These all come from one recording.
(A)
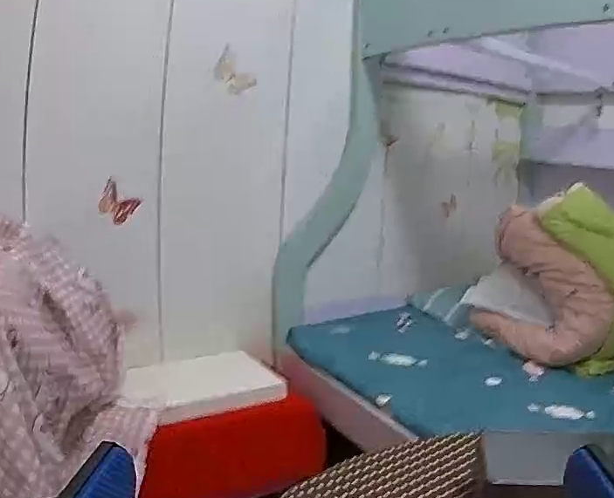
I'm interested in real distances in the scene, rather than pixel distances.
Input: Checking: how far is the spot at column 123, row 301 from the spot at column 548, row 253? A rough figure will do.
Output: ~1.3 metres
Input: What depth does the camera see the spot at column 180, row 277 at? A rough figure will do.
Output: ~1.6 metres
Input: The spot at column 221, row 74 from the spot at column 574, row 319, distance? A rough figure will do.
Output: ~1.3 metres
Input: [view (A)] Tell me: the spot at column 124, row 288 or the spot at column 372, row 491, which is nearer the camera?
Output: The spot at column 372, row 491
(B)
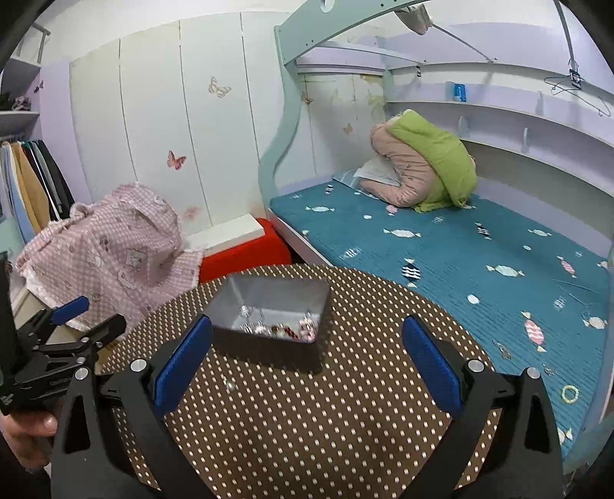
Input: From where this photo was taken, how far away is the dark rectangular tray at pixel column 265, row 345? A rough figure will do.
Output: ~0.2 metres
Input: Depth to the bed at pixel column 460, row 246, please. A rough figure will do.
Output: ~0.9 metres
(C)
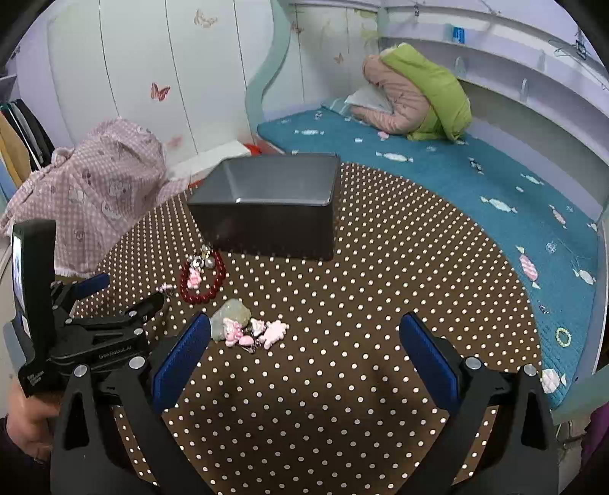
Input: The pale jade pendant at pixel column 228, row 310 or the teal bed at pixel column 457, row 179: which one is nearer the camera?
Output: The pale jade pendant
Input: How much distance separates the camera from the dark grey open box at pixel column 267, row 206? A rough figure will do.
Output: ~0.2 metres
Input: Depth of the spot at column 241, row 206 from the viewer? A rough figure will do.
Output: ~0.2 metres
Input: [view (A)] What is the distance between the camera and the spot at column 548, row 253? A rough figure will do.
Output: ~1.5 metres
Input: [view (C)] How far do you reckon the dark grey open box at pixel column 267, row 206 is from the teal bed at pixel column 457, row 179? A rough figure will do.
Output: ~0.9 metres
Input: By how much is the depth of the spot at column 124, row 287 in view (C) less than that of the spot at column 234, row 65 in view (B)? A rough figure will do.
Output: 0.9 metres
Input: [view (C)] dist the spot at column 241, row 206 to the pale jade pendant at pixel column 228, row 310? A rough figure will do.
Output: ~0.1 metres
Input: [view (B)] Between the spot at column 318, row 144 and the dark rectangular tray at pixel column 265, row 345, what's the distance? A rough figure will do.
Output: ~1.6 metres
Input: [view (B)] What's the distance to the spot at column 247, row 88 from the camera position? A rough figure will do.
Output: ~1.2 metres
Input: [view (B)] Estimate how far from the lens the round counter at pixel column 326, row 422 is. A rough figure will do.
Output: ~0.2 metres
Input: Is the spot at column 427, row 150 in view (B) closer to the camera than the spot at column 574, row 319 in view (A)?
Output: Yes
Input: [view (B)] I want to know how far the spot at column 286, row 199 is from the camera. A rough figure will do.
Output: ~1.6 metres
